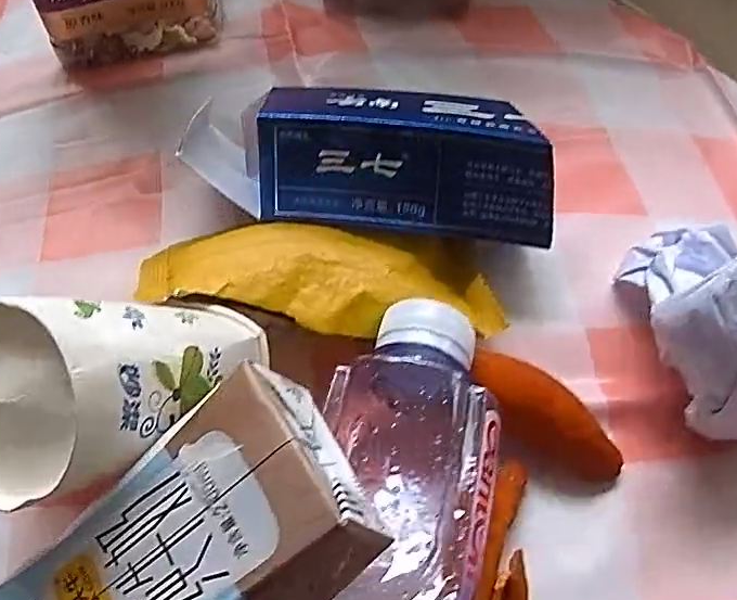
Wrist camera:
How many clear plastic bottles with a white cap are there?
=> Just one
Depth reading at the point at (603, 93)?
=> 34.0cm
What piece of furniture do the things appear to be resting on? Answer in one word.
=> Table
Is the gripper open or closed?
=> The gripper can't be seen in this photo, so there's no way to tell.
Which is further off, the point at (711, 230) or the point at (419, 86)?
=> the point at (419, 86)
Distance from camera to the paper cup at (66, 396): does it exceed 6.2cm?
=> yes
